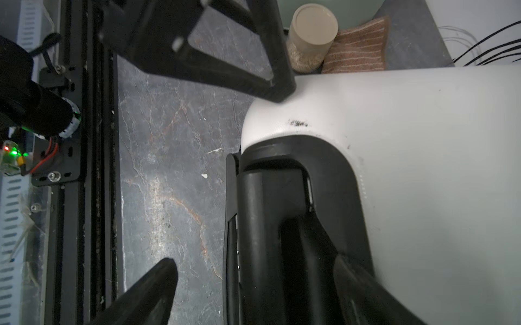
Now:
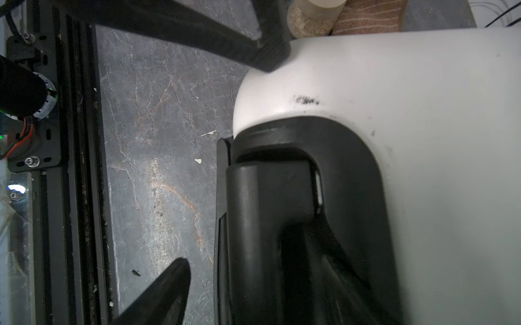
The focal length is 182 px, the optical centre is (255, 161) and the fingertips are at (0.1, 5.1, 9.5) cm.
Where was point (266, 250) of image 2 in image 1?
[269, 238]
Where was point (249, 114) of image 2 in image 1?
[255, 133]
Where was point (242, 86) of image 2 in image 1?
[249, 111]
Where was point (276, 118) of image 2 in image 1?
[275, 136]
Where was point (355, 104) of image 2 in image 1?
[336, 126]
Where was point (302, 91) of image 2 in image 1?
[296, 117]
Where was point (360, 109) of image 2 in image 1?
[339, 129]
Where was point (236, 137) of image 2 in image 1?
[244, 151]
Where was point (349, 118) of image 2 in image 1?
[330, 136]
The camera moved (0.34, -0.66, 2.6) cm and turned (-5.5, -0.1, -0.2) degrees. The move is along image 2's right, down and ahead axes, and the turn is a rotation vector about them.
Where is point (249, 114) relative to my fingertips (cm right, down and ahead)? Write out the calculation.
Same point in image 1: (255, 133)
Lens distortion: small
With the camera's turn undone = (255, 133) rotated by (5.5, 0.1, 0.2) degrees = (255, 115)
Disparity in x = 255 - 249 = 6 px, too small to triangulate
Depth ~ 8.6 cm
Right of the camera = (x - centre x) * depth / focal length = (249 - 255) * 8.6 / 182 = -0.3 cm
Down from the camera = (y - centre y) * depth / focal length = (114 - 161) * 8.6 / 182 = -2.2 cm
From the fingertips = (right, down, depth) - fingertips = (-0.3, -2.2, 8.6) - (0.1, 5.1, 9.5) = (-0.4, -7.3, -0.9) cm
Would closing now pinch that exact spot? no
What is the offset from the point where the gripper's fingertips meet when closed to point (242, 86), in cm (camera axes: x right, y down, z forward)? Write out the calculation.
Same point in image 1: (249, 111)
Lens distortion: small
With the camera's turn undone = (249, 111) rotated by (5.5, 0.1, 0.2) degrees = (249, 92)
Disparity in x = 249 - 242 = 7 px, too small to triangulate
Depth ~ 9.6 cm
Right of the camera ~ -0.7 cm
Down from the camera ~ -3.7 cm
From the fingertips = (right, down, depth) - fingertips = (-0.7, -3.7, 9.6) - (0.1, 5.1, 9.5) = (-0.8, -8.8, 0.1) cm
Would closing now pinch that exact spot? no
